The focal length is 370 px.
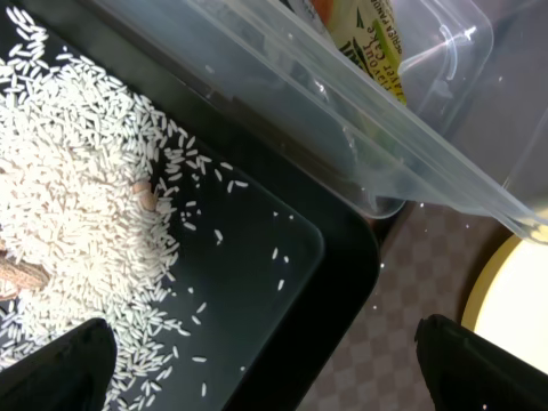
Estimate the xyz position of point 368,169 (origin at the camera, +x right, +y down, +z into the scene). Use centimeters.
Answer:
(4.6, -1.8, 18.6)

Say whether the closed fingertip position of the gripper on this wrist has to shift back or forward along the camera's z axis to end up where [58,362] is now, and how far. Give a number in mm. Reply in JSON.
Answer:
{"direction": "back", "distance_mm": 20}

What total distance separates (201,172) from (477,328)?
0.194 metres

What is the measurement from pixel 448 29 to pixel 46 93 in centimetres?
22.1

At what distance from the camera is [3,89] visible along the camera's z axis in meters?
0.160

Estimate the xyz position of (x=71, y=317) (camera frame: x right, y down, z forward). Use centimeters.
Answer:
(-9.6, 5.3, 17.2)

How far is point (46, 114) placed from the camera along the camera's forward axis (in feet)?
0.542

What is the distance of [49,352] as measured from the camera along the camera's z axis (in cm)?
7.5

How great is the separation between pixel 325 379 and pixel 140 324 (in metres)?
0.109

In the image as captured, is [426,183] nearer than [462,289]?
Yes

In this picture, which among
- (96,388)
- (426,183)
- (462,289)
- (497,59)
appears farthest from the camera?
(462,289)

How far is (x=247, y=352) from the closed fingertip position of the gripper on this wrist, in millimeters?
115

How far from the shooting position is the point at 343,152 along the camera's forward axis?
183 mm

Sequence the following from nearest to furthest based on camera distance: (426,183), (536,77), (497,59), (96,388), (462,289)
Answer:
(96,388) → (426,183) → (536,77) → (497,59) → (462,289)

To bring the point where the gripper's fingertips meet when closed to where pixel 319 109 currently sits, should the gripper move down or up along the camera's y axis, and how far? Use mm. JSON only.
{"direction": "up", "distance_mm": 70}

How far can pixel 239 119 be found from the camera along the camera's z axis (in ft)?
0.607

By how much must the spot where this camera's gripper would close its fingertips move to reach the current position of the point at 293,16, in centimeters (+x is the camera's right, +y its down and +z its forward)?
(0.9, -8.3, 0.1)

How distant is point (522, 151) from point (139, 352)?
198mm

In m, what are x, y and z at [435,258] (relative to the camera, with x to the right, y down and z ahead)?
(0.099, 0.033, 0.231)

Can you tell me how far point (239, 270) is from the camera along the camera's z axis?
0.196 meters

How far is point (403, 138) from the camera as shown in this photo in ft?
0.359

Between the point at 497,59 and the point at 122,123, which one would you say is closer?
the point at 122,123

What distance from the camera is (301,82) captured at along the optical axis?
0.392 ft

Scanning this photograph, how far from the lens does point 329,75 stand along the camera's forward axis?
3.98 inches

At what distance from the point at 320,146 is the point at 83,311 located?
14.0cm

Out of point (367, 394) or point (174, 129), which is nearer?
point (174, 129)

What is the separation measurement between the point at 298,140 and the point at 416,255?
10.3 cm
